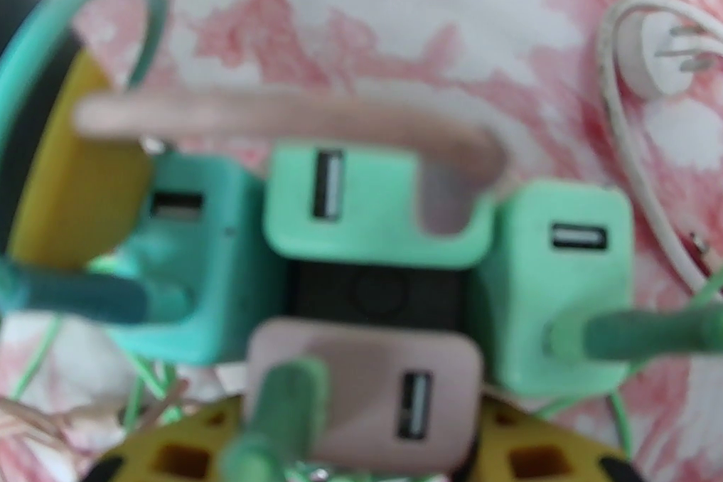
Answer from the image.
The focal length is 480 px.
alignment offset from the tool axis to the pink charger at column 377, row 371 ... 0.0 centimeters right, 2.6 centimeters up
